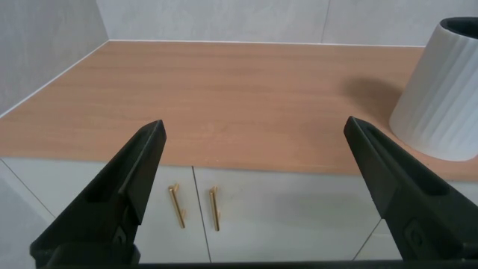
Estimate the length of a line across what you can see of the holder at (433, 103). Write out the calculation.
Real span ≈ 21.1 cm
Endpoints: (433, 31), (433, 156)
Span in pixels = 156 - 31 = 125 px
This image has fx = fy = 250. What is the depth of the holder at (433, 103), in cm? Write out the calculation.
Distance = focal length * real span / span in pixels = 250 * 21.1 / 125 = 42.2 cm
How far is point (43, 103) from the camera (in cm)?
57.2
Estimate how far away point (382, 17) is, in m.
0.804
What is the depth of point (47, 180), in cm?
49.5
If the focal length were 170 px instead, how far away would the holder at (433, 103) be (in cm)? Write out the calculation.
Distance = focal length * real span / span in pixels = 170 * 21.1 / 125 = 28.7 cm
